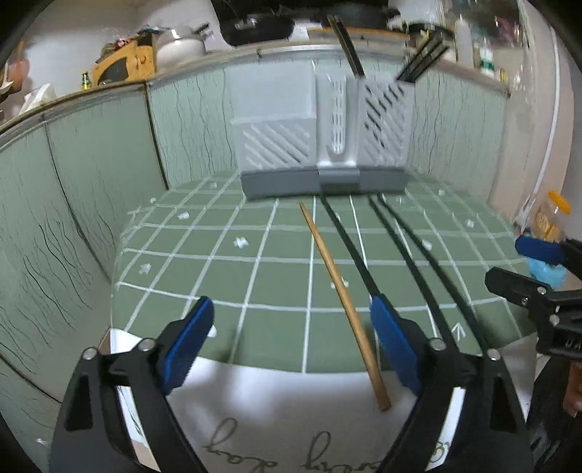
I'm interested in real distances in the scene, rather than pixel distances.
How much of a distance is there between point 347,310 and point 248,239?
0.126m

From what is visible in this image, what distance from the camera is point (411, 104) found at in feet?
0.732

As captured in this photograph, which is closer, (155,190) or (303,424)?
(303,424)

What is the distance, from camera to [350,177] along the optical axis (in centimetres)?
27.3

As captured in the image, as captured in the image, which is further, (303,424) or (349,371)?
(349,371)

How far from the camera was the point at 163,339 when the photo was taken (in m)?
0.071

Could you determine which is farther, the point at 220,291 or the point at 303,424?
the point at 220,291

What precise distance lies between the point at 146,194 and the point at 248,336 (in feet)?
2.636

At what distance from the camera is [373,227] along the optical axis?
0.237 meters

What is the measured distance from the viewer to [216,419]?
0.307ft

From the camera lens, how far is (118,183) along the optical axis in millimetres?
559

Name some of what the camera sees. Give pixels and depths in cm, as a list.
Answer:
- white slotted utensil holder (320, 120): 24.6 cm
- green checked table (218, 254): 21.5 cm

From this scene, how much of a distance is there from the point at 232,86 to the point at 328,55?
1.534 ft

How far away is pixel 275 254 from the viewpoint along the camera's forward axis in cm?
21.0

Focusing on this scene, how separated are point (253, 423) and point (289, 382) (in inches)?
1.39

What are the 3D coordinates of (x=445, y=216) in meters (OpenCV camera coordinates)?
(0.210, -0.034, 0.250)

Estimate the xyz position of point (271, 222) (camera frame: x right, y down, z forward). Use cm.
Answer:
(-2.2, -2.2, 25.5)

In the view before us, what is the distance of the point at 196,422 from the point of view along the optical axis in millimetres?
90
